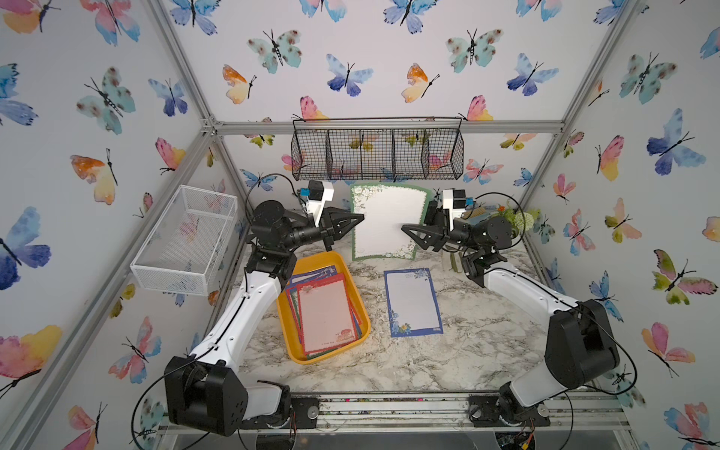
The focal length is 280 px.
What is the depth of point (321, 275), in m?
1.02
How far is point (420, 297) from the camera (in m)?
0.97
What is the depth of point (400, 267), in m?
1.05
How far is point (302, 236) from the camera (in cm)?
59.7
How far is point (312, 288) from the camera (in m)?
0.99
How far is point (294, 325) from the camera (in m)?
0.91
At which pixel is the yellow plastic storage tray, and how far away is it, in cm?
(331, 259), 99.3 cm
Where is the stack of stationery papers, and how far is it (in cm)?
(320, 294), 97.3 cm
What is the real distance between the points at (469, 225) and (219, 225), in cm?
61.1
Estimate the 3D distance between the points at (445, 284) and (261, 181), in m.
0.83
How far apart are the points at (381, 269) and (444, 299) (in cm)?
24.8
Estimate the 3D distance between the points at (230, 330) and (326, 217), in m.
0.27
